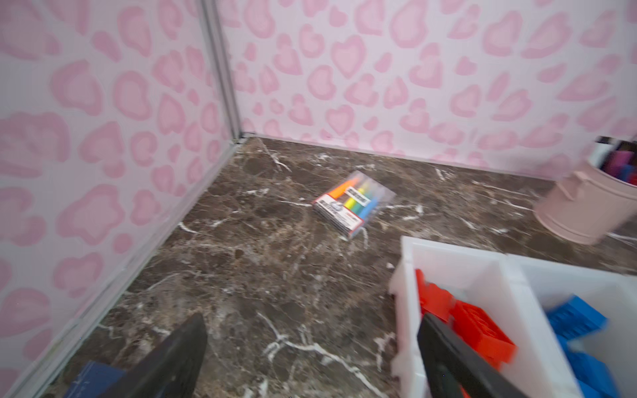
In camera depth, does carrying the highlighter pack at x=357, y=198 to the blue lego at x=569, y=312 take it farther from the lens or closer to the lens?
A. farther B. closer
B.
If the robot picked up the highlighter pack at x=357, y=198, would it need to carry it left or right to reach the blue lego at x=569, y=312?
A. left B. right
B.
In the image, to move the highlighter pack at x=357, y=198 to the blue lego at x=569, y=312, is the direction down or up?
A. down B. up
A.
